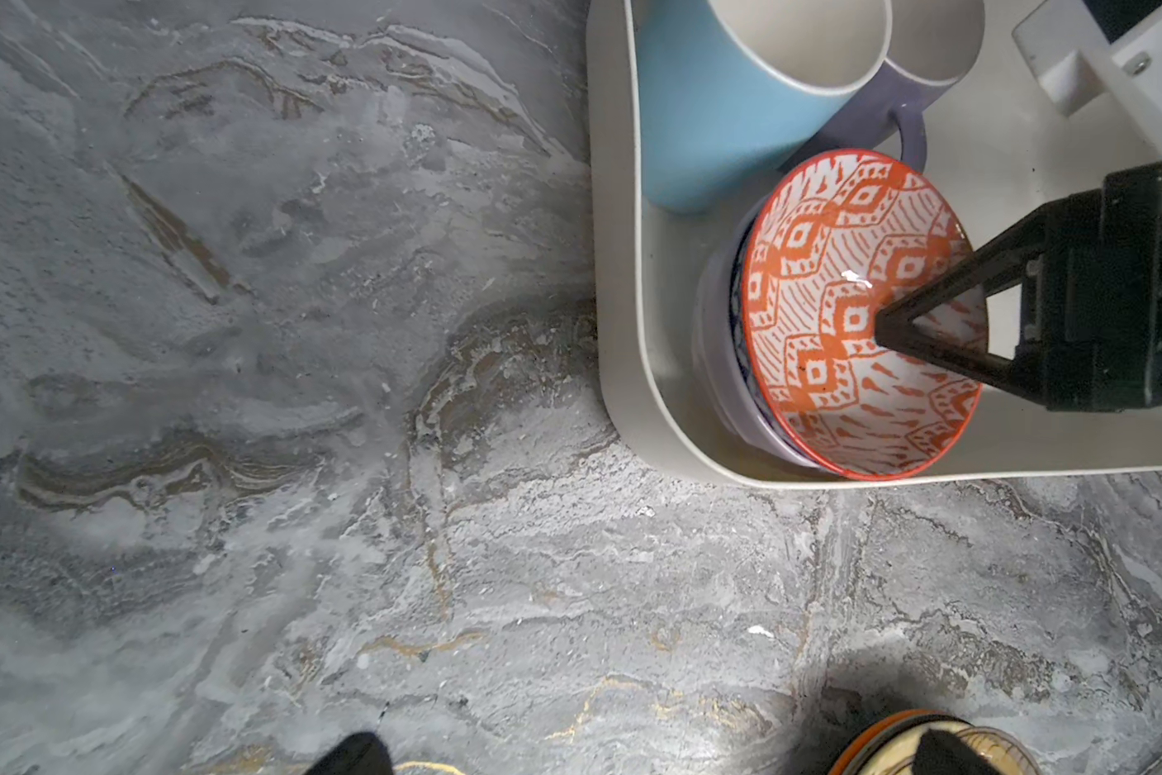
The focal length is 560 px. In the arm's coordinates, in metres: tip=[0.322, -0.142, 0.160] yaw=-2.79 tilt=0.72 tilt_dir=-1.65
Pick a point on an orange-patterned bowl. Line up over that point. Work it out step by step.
Orange-patterned bowl: pixel (857, 233)
Going straight down, the gripper lands at: (524, 643)
Offset right in the image ≈ 0.128 m
Offset up in the image ≈ 0.163 m
Image right, in the arm's axes = (cos(yaw), sin(yaw)) = (cos(-2.79), sin(-2.79)) = (-0.939, -0.344)
Image up, in the arm's axes = (-sin(yaw), cos(yaw)) = (0.344, -0.939)
Move = offset right · image right + offset up · image up = 0.128 · (-0.939, -0.344) + 0.163 · (0.344, -0.939) = (-0.064, -0.197) m
Goal = tip + move = (0.322, -0.142) + (-0.064, -0.197) = (0.258, -0.339) m
Distance to move = √((-0.064)² + (-0.197)²) = 0.207 m
Already lined up (within 0.02 m)? 0.207 ≥ 0.02, so no
